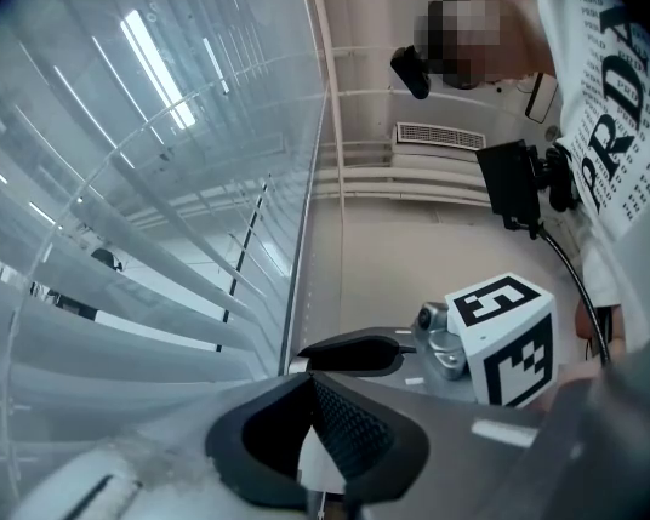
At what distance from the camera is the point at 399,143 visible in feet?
4.54

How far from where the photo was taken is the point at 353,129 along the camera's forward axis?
1.57 metres

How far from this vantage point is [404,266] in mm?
1554

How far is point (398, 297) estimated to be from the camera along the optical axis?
4.637ft

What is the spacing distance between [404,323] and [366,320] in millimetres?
296

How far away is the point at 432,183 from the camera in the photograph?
63.93 inches

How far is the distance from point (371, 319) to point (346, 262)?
0.52 metres

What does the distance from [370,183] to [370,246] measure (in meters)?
0.56

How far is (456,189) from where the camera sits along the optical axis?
5.265 feet

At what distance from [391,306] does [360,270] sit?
0.37 m

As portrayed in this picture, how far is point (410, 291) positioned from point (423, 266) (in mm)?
295

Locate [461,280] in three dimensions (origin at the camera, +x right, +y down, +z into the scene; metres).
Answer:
(1.242, 0.166, 1.492)

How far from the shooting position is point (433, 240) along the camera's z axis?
1704 mm

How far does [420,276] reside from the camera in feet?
4.93

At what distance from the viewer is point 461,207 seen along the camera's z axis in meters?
1.97

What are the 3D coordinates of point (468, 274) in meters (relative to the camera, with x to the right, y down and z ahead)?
(1.352, 0.114, 1.524)

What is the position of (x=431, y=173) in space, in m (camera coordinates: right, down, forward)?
(0.954, -0.771, 1.488)

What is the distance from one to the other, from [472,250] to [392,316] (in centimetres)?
117.5
